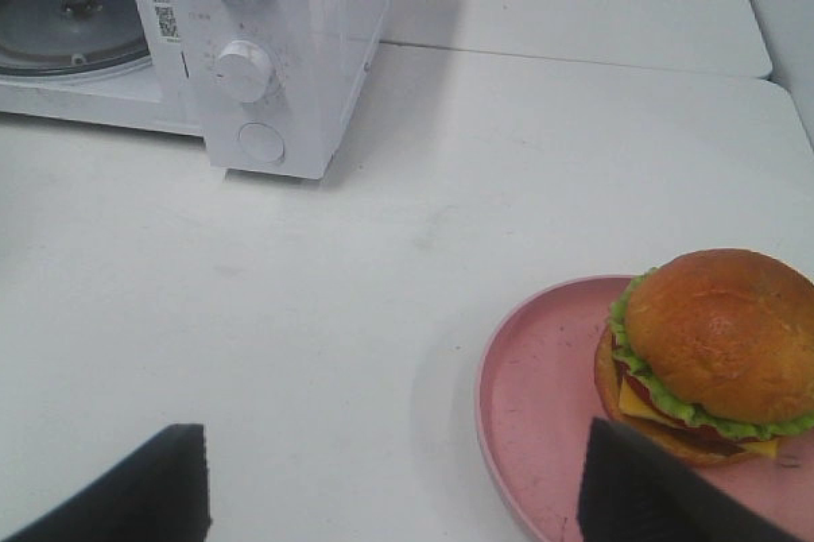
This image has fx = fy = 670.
How far is it from the fingertips to the pink plate seen at column 543, row 403? Don't guess: give "NOT_FOUND" if it isn't shown.
About 12.0 inches
My fingers vs the burger seen at column 717, row 349: how far apart, left to right? Don't guess: give "NOT_FOUND" if it isn't shown.
Right: 6.3 inches
